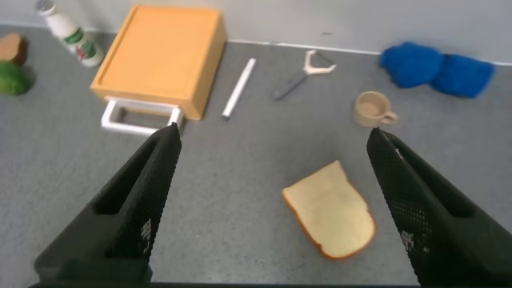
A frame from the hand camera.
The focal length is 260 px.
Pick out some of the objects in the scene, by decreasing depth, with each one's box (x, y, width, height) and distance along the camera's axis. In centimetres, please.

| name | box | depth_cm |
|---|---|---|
| white bottle | [35, 0, 69, 66] | 51.2 |
| white marker | [222, 58, 34, 62] | 51.1 |
| vegetable peeler | [273, 50, 63, 51] | 49.6 |
| orange box | [90, 6, 136, 114] | 48.7 |
| beige cup | [354, 91, 44, 36] | 46.1 |
| blue cloth | [380, 42, 63, 46] | 45.7 |
| blue cloth | [430, 54, 64, 44] | 44.0 |
| bread slice | [282, 161, 93, 98] | 40.0 |

